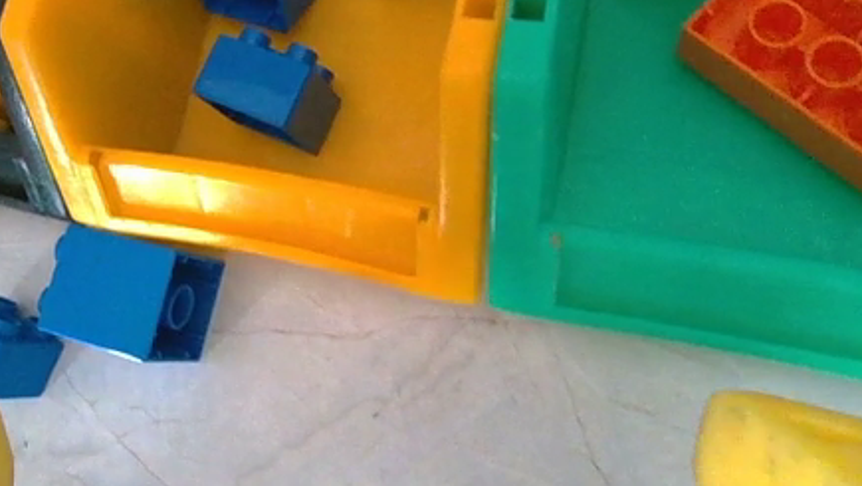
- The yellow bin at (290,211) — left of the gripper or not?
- yes
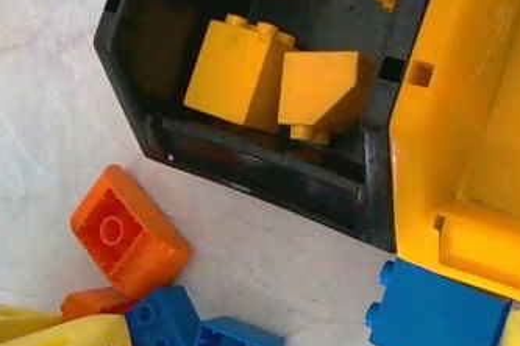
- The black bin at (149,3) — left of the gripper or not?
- yes
